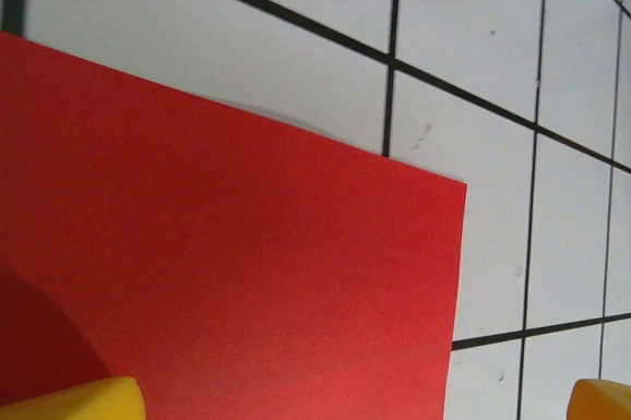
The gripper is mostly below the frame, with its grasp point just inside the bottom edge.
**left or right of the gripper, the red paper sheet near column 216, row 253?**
Left.

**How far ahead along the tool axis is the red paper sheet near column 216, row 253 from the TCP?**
2.6 centimetres.

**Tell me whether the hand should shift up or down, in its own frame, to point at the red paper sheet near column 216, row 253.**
Up.

